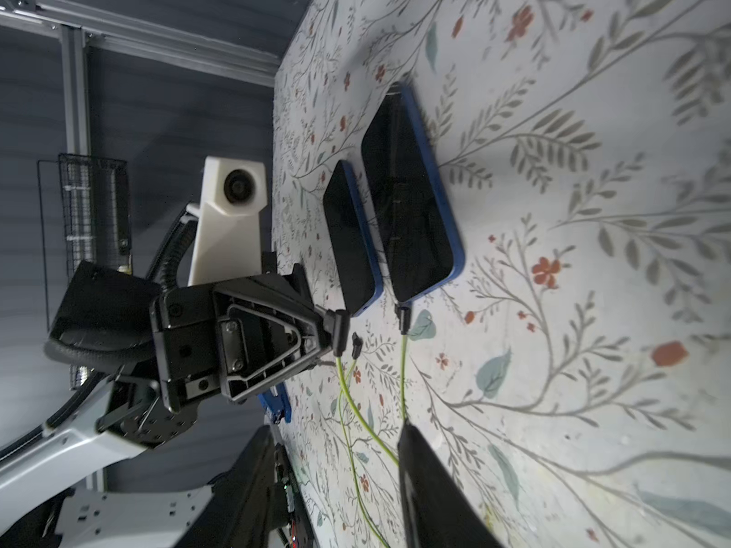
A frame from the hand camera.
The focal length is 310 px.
Input: From where this photo was taken, how far away is the phone at (358, 271)? Round it. Tell me briefly.
Output: From the viewpoint of this photo, the phone at (358, 271) is 30 cm away.
Input: left or right to line up w/ the phone at (358, 271)? Tell me briefly.
Output: From the hand's current position, the phone at (358, 271) is to the right.
